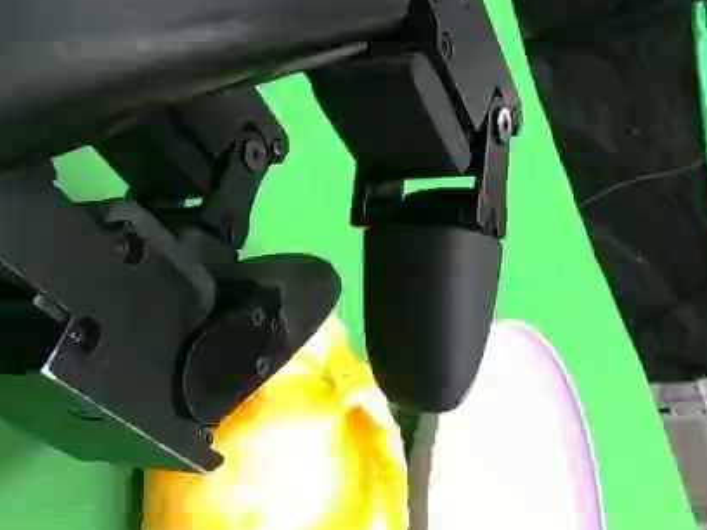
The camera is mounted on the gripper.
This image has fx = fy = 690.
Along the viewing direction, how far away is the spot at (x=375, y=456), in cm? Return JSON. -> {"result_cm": 20.4}
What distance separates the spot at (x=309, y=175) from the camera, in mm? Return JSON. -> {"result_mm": 281}
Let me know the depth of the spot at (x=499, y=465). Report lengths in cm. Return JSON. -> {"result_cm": 35.5}
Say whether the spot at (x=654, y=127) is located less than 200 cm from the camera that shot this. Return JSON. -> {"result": true}
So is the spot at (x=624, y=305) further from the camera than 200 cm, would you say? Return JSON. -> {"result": false}
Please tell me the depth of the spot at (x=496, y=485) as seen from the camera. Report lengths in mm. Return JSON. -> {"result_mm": 347}
